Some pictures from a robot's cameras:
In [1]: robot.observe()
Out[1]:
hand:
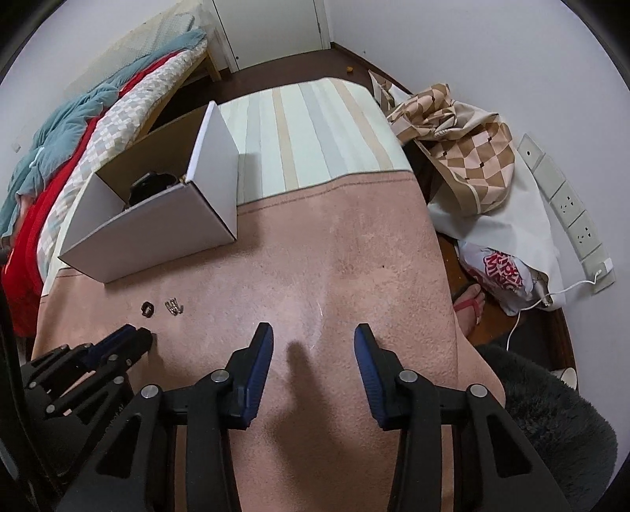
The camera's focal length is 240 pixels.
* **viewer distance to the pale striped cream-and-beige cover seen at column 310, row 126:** 233 mm
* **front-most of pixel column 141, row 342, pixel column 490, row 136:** pixel column 141, row 342
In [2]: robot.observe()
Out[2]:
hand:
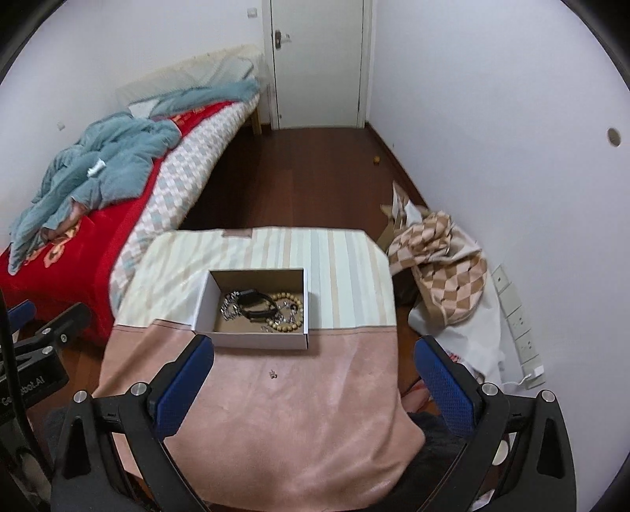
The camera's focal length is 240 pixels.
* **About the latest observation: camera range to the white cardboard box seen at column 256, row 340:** 352 mm
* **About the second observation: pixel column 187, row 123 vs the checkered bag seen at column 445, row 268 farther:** pixel column 187, row 123
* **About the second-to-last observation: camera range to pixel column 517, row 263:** 371 mm
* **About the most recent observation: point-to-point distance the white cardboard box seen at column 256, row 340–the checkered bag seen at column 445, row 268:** 708 mm
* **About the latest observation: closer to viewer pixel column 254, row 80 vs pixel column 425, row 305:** pixel column 425, row 305
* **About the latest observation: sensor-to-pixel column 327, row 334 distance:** 408 mm
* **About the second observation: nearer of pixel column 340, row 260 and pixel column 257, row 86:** pixel column 340, row 260
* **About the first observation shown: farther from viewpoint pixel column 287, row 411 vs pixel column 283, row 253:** pixel column 283, row 253
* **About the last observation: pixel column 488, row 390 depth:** 62 mm
